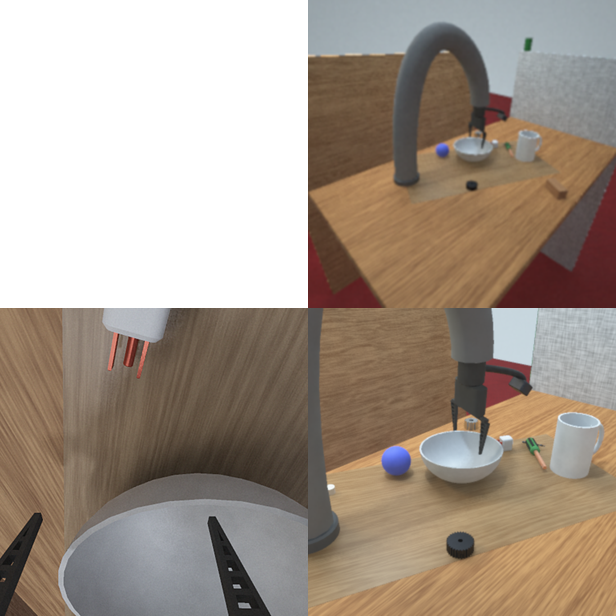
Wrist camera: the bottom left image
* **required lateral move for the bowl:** Right
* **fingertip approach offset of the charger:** 7 millimeters
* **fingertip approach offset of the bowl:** 28 millimeters
